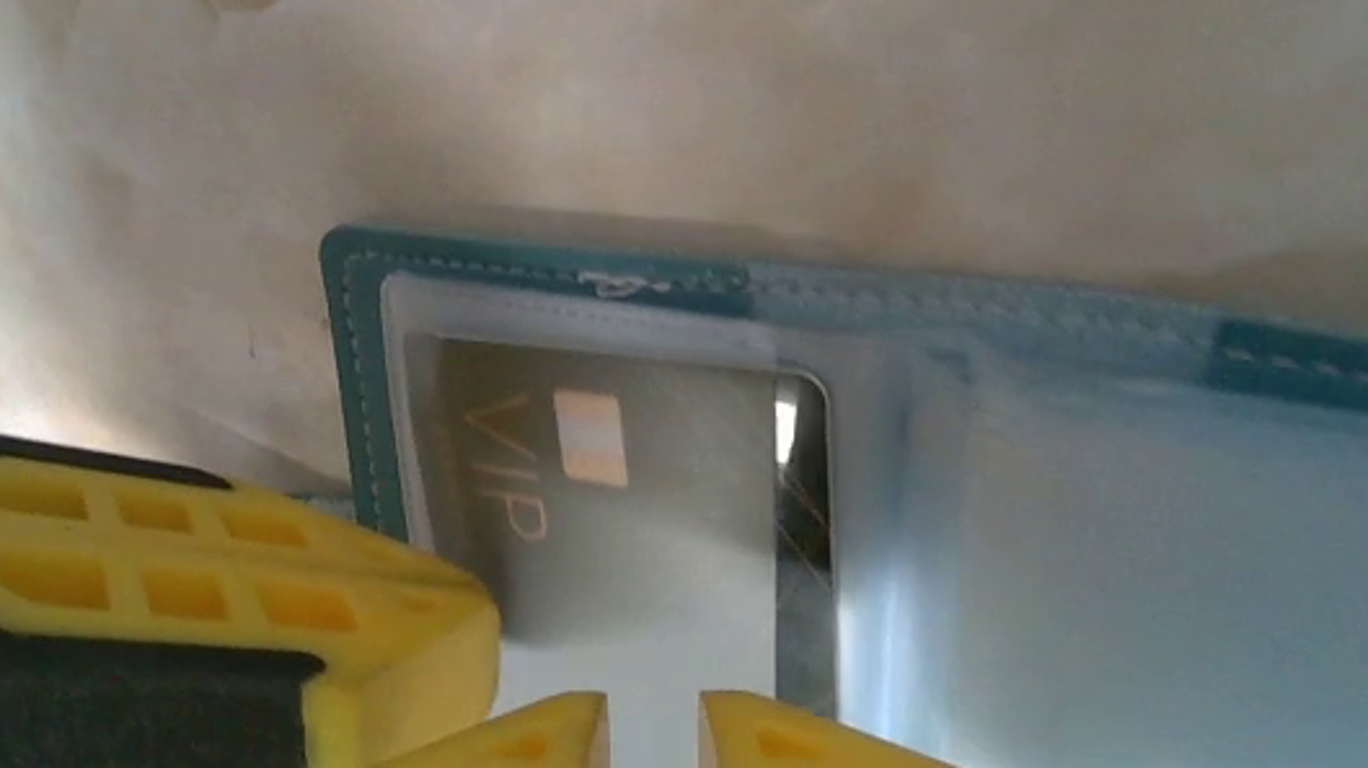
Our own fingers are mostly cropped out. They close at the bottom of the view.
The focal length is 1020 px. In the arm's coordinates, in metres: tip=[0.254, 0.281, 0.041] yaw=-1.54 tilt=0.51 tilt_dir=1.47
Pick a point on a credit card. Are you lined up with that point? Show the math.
Credit card: at (624, 500)
Where the gripper would land: (754, 607)
Error right in the picture ≈ -0.016 m
Error up in the picture ≈ 0.009 m
Picture right, in the arm's axes = (cos(yaw), sin(yaw)) = (cos(-1.54), sin(-1.54)) = (0.031, -1.000)
Picture up, in the arm's axes = (-sin(yaw), cos(yaw)) = (1.000, 0.031)
Move = error right · picture right + error up · picture up = -0.016 · (0.031, -1.000) + 0.009 · (1.000, 0.031) = (0.009, 0.016) m
Target = tip + move = (0.254, 0.281) + (0.009, 0.016) = (0.263, 0.297) m
Length of the move = √(0.009² + 0.016²) = 0.018 m
Lined up (within 0.02 m)? 0.018 < 0.02, so yes
